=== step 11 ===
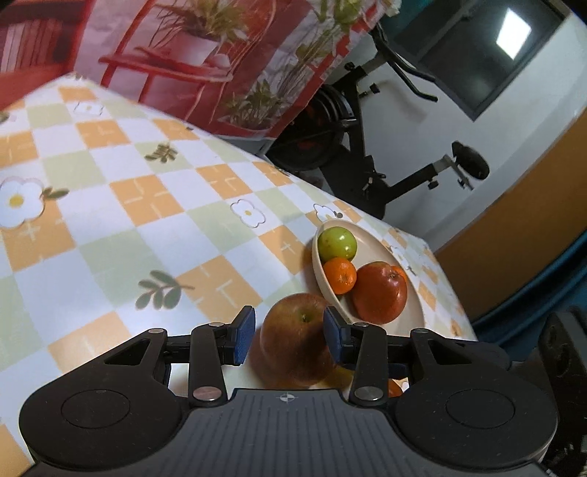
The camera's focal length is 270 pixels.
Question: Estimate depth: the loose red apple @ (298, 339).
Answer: Approximately 0.151 m.

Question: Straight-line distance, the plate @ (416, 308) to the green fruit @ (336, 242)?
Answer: Approximately 0.171 m.

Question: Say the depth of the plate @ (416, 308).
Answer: Approximately 0.352 m.

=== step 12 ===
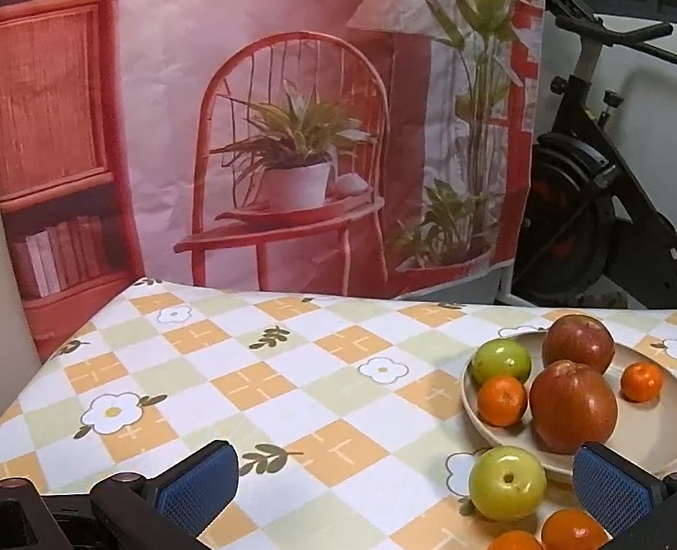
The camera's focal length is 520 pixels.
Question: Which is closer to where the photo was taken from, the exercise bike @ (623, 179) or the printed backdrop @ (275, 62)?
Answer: The printed backdrop.

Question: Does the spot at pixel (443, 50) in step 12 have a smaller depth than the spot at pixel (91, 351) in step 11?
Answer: No.

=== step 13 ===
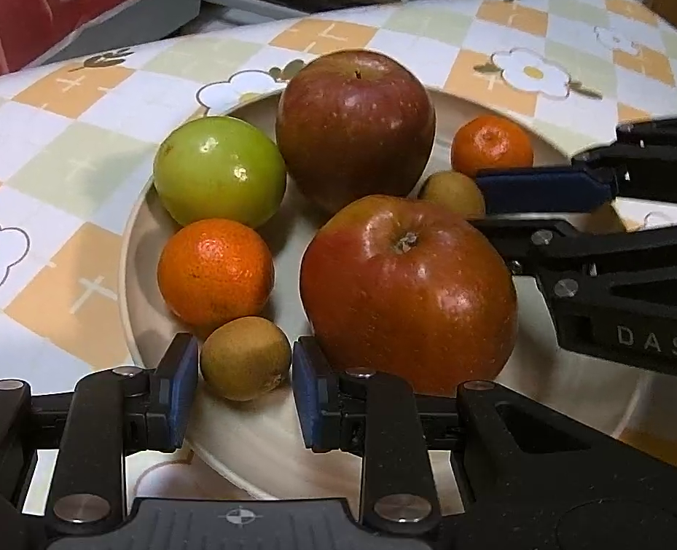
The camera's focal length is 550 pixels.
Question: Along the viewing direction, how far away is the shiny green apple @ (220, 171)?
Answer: Approximately 0.178 m.

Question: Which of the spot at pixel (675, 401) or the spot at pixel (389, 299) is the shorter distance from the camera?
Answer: The spot at pixel (389, 299).

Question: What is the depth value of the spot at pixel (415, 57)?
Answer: Approximately 0.312 m.

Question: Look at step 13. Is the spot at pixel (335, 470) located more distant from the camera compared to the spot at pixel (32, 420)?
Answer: Yes.

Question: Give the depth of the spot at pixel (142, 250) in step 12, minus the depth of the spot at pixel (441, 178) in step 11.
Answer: -0.459 m.

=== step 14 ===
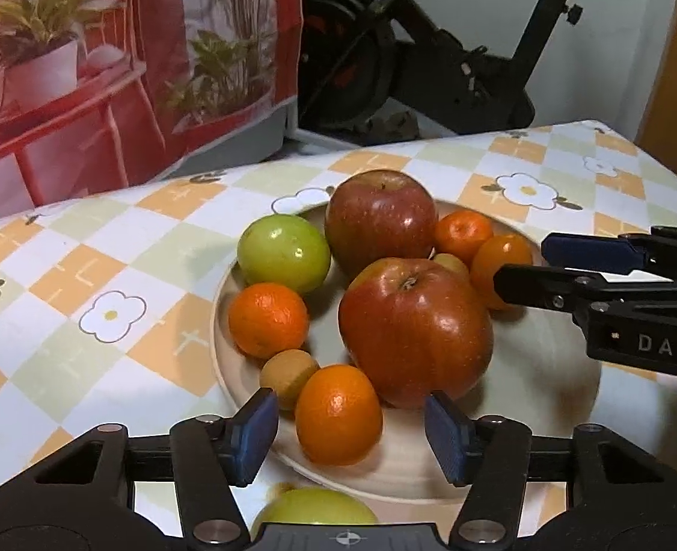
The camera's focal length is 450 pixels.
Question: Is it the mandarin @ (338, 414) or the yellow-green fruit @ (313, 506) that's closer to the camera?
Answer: The yellow-green fruit.

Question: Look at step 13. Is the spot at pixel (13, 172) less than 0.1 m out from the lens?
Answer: No.

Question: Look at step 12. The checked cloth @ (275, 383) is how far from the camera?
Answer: Approximately 0.435 m.

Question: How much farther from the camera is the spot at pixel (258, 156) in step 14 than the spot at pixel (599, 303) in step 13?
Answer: 1.082 m.

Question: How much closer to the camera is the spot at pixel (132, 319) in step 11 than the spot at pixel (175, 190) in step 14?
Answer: 0.190 m.

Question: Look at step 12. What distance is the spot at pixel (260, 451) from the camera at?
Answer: Approximately 0.356 m.

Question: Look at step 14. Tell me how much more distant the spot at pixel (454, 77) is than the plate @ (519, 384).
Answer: Approximately 0.859 m.

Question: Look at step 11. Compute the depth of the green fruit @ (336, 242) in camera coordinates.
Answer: Approximately 0.290 m.

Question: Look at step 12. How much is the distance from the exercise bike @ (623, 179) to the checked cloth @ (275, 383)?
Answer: Approximately 1.178 m.

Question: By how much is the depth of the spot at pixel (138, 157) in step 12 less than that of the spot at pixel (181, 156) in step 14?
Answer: 0.166 m.

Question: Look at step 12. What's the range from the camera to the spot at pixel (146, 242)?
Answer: Approximately 0.821 m.

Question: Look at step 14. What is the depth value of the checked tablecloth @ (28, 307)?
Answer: Approximately 0.244 m.

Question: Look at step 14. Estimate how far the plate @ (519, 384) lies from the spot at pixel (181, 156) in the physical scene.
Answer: Approximately 0.909 m.

